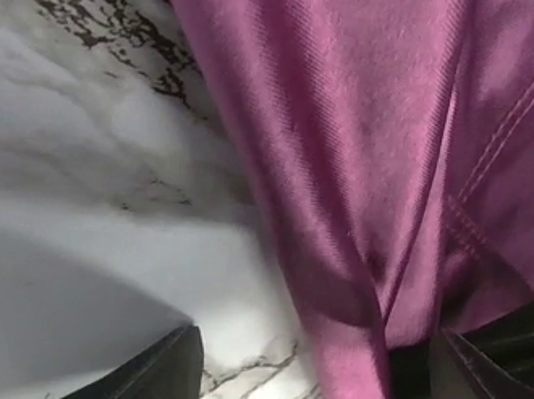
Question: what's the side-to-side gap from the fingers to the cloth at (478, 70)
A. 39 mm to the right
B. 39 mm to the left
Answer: A. 39 mm to the right

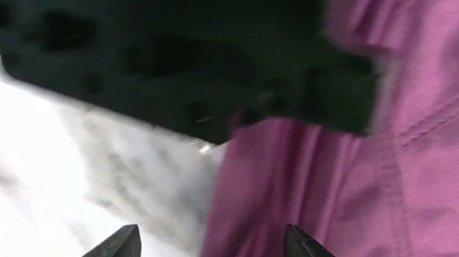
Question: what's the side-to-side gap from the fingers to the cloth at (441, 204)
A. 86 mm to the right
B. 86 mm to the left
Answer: A. 86 mm to the right

